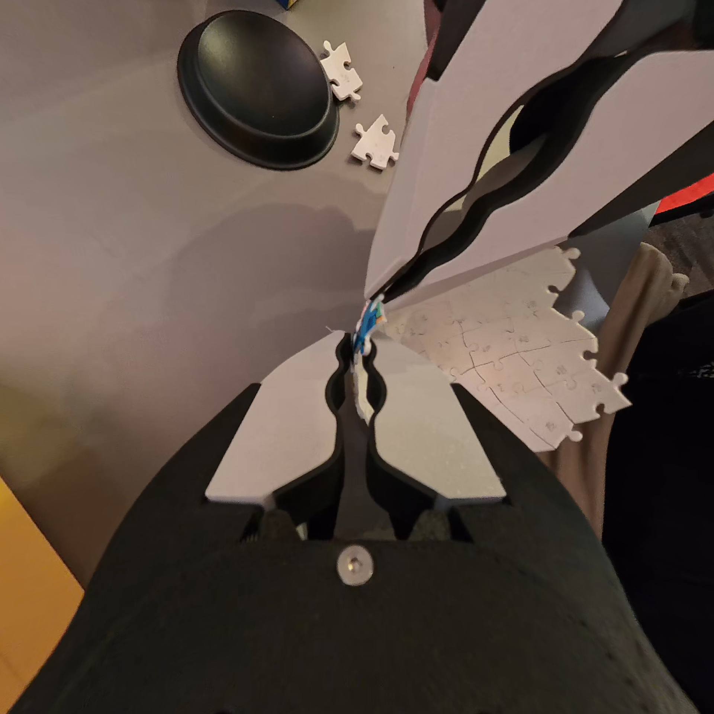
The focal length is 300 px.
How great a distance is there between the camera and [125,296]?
146 mm

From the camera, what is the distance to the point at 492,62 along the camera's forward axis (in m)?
0.069

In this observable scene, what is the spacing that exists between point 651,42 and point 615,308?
29.4 cm

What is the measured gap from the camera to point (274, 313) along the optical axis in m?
0.171

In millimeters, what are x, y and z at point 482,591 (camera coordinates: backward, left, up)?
(-46, -19, -36)

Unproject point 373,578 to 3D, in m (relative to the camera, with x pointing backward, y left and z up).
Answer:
(-0.048, -0.003, -0.035)

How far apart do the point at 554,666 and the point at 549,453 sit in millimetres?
262

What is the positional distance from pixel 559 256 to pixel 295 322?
0.466ft

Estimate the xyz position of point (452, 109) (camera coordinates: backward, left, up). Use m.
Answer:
(-0.075, -0.024, 0.062)

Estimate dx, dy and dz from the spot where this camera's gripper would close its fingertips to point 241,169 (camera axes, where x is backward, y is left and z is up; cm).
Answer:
(-2.8, 6.6, 9.6)

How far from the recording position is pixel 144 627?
0.042m

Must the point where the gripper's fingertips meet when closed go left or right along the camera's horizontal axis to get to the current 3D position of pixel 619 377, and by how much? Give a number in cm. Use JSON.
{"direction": "right", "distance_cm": 12.4}

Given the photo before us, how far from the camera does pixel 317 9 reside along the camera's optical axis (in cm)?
19.6

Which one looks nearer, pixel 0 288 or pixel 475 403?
pixel 475 403

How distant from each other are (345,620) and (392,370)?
67 millimetres

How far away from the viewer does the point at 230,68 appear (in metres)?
0.160

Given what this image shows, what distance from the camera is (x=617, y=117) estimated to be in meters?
0.074

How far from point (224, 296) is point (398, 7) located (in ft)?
0.830

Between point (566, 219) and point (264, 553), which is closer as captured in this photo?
point (264, 553)

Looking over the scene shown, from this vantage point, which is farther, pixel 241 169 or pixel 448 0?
pixel 241 169

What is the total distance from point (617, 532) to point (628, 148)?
291 millimetres

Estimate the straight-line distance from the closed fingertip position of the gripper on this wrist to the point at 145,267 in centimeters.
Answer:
11.2

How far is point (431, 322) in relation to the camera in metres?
0.186

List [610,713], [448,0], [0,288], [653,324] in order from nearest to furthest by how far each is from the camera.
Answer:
[610,713] < [448,0] < [0,288] < [653,324]

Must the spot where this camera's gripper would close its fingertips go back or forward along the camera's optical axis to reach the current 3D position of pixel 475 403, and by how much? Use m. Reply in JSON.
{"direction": "back", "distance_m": 0.056}

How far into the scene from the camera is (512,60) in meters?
0.069

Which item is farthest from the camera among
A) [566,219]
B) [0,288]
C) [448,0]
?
[0,288]
